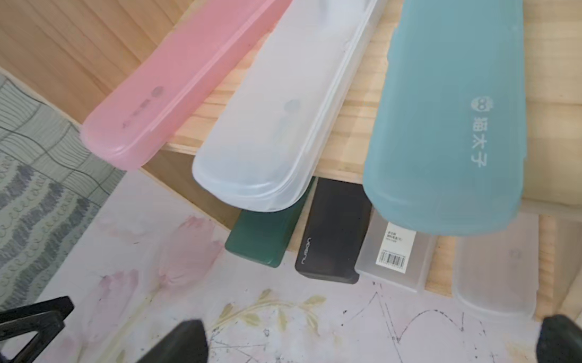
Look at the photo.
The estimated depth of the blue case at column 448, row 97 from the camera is 17 cm.
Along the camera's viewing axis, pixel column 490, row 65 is 16 cm out.
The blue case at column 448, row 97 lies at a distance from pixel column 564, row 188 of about 7 cm.
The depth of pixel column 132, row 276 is 65 cm.
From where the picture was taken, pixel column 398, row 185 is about 16 cm away.
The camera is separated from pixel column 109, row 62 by 34 cm.
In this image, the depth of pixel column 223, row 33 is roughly 29 cm.
